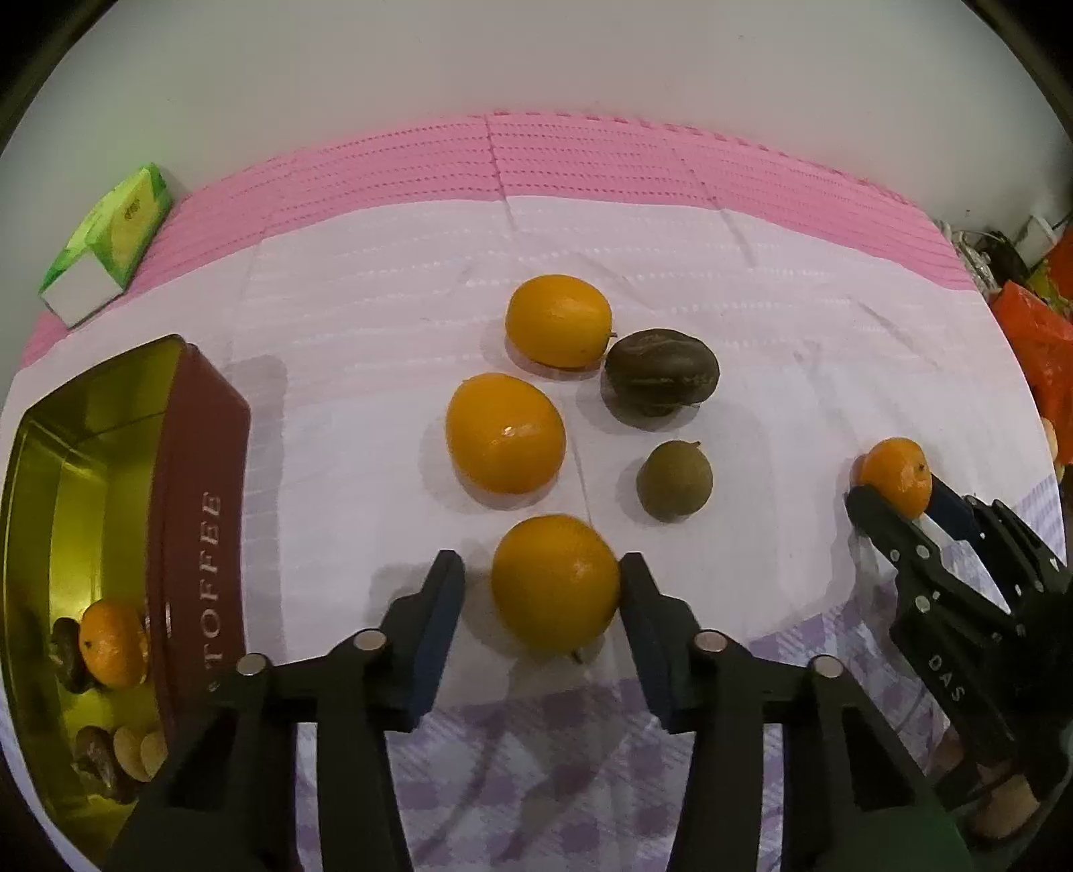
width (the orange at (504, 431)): 3.6 centimeters
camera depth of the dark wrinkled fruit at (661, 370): 13.1 centimeters
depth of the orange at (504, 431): 11.7 centimeters
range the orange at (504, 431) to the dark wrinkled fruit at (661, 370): 5.7 centimeters
